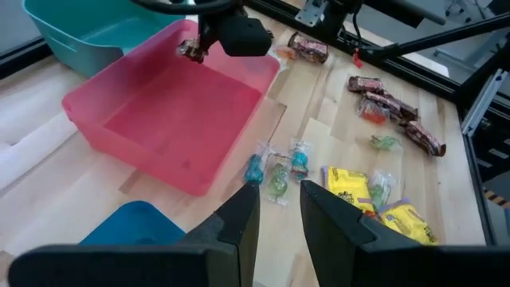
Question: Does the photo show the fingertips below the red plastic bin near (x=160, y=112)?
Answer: Yes.

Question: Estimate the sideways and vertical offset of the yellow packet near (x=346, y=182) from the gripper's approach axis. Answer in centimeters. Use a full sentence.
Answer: The alignment correction needed for the yellow packet near (x=346, y=182) in the gripper frame is 11.7cm to the right and 12.0cm down.

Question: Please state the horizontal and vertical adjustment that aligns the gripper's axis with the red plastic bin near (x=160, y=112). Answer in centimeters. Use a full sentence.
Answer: The sideways and vertical offset from the gripper's axis to the red plastic bin near (x=160, y=112) is 15.4cm to the left and 2.7cm down.

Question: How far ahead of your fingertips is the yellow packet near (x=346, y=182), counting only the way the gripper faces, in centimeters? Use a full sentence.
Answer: The yellow packet near (x=346, y=182) lies ahead of the gripper tips, along the gripper axis, by 23.4cm.

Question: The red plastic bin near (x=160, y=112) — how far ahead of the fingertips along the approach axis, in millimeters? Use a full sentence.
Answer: Counting only the direction the gripper points, the red plastic bin near (x=160, y=112) is ahead of the jaw tips by 277mm.

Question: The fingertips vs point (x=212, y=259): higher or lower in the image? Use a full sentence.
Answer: In the image, the fingertips appear higher than point (x=212, y=259).

